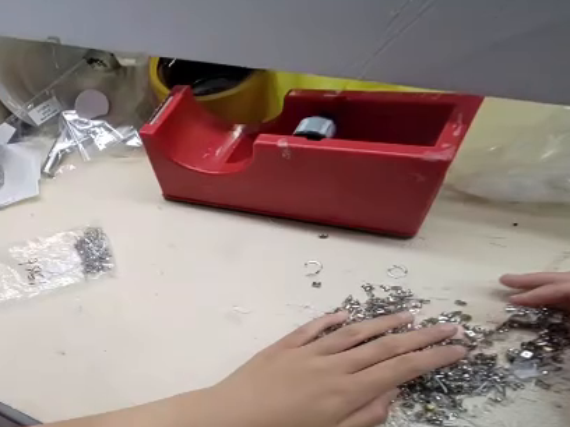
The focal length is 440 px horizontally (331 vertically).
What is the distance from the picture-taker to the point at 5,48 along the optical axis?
42.8cm

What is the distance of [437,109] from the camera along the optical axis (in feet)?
1.08

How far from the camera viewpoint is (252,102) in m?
0.44

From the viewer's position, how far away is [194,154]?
366mm

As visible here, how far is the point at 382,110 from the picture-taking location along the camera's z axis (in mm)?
334

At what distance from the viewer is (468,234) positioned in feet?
1.26

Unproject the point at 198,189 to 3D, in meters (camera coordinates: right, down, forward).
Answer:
(-0.071, -0.027, 0.385)

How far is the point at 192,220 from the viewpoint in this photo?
1.309ft

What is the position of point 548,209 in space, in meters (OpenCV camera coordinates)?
(0.166, 0.005, 0.393)

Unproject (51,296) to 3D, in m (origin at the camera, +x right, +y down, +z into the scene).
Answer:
(-0.195, 0.090, 0.339)

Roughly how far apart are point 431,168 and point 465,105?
5.3cm

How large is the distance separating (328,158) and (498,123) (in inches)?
6.13

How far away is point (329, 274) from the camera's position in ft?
1.17

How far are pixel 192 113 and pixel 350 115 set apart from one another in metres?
0.11

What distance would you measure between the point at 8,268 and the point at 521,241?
399 mm

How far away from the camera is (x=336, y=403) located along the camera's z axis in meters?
0.26

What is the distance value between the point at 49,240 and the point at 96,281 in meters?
0.08
